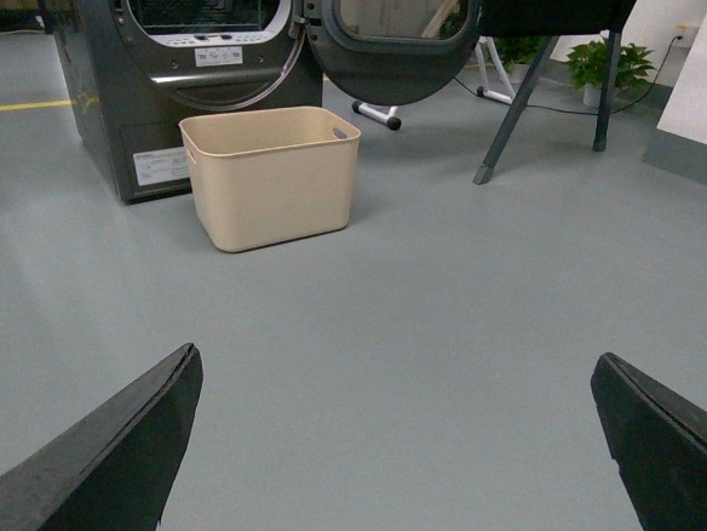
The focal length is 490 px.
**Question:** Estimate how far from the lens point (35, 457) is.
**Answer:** About 2.6in

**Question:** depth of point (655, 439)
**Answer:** About 3.2in

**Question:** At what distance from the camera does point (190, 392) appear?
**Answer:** About 3.7in

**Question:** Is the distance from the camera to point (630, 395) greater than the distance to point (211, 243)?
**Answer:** No

